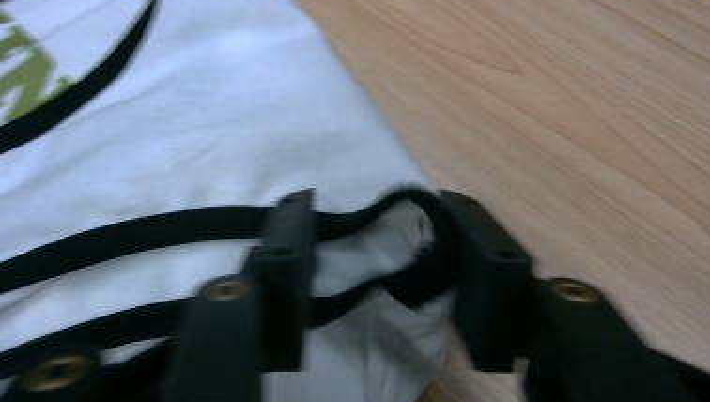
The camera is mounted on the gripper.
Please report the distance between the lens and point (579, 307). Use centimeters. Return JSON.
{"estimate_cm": 6.4}

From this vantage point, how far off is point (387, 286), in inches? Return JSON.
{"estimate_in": 3.4}

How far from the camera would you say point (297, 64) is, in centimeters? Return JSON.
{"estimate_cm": 13.6}

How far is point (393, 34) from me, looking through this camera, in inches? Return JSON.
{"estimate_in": 5.8}

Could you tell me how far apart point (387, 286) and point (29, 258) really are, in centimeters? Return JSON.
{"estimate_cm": 9.7}

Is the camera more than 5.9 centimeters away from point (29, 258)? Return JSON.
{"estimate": true}

